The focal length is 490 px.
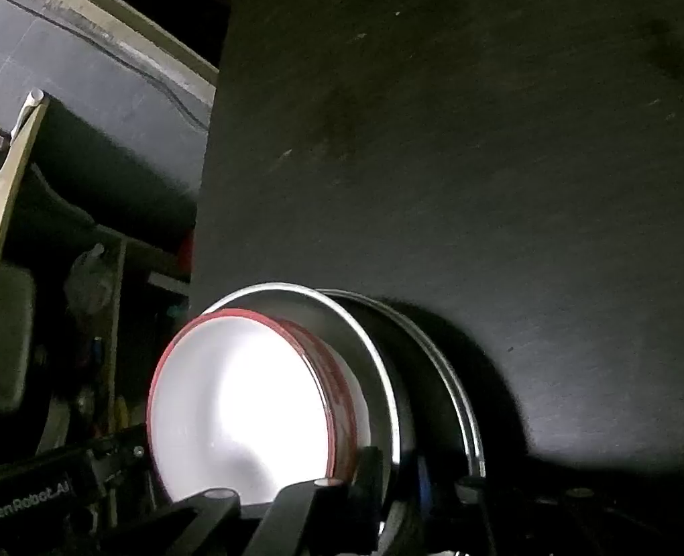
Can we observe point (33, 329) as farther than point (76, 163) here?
No

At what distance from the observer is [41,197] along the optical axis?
95.0cm

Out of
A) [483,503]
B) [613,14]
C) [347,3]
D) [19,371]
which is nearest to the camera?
[483,503]

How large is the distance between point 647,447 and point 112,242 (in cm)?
124.7

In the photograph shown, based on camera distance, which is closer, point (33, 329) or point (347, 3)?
point (347, 3)

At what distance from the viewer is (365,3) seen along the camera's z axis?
33.0 cm

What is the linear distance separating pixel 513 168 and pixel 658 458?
0.474 ft

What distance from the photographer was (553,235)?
0.202 meters

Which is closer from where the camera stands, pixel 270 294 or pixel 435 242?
pixel 270 294

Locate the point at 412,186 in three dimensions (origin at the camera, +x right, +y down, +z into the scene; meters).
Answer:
(0.036, -0.047, 0.252)

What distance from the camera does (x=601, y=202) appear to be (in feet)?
0.635

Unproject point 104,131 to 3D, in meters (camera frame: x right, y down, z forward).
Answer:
(-0.530, -0.334, 0.983)

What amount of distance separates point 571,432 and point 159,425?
0.168m

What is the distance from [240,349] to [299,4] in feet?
1.063

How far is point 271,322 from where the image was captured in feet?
0.562

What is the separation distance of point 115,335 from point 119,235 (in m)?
0.252

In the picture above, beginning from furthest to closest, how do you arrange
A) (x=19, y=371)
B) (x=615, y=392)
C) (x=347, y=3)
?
1. (x=19, y=371)
2. (x=347, y=3)
3. (x=615, y=392)

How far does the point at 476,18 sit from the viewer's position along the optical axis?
26.7 centimetres

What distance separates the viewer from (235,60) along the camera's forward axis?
402mm

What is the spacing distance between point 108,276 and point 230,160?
0.923 meters

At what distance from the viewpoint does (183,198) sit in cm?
124.7

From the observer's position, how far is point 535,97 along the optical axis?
8.97 inches

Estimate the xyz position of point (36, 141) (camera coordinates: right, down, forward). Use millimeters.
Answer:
(-704, -329, 957)
